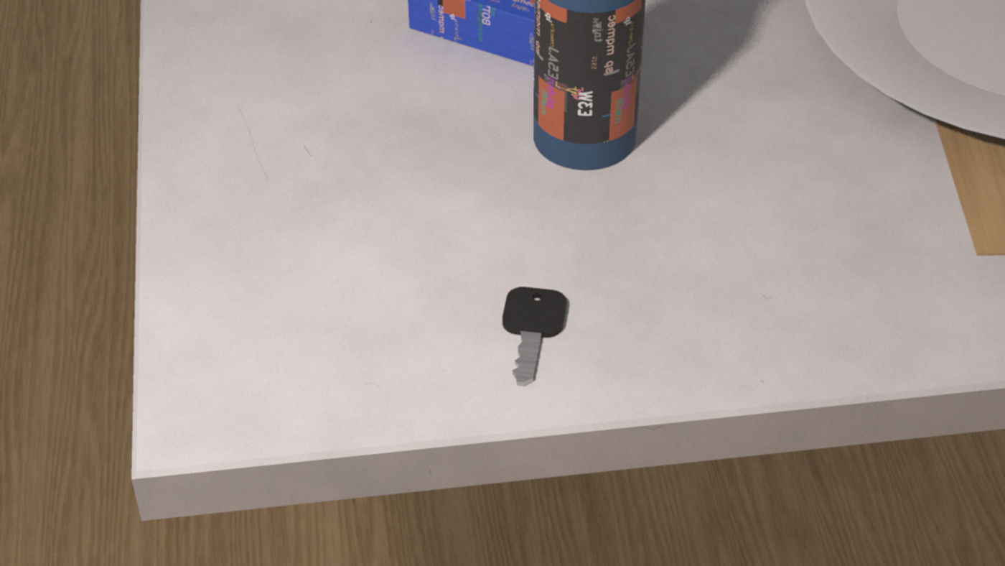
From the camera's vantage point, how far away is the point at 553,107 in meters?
0.751

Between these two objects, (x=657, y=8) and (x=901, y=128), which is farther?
(x=657, y=8)

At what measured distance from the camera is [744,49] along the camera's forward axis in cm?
83.0

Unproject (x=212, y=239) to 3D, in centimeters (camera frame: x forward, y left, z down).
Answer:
(73.8, 12.1, -1.8)

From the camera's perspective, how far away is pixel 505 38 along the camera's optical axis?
81.7 centimetres

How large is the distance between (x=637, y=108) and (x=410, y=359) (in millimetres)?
161

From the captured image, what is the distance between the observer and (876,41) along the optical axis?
2.670 ft

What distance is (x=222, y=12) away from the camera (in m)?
0.852

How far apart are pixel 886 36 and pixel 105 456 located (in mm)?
1124

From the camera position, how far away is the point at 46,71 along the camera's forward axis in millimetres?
2187

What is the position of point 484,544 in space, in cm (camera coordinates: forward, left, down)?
(166.9, 1.7, 24.6)

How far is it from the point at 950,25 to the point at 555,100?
0.695 feet

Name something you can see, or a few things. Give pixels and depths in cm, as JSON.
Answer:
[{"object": "key", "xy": [532, 324], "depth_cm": 69.8}]

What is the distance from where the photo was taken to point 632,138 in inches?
30.38

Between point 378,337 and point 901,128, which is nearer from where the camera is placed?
point 378,337

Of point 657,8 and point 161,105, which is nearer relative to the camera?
point 161,105

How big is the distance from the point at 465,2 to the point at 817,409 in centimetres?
26.4

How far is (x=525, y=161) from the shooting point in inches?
30.43
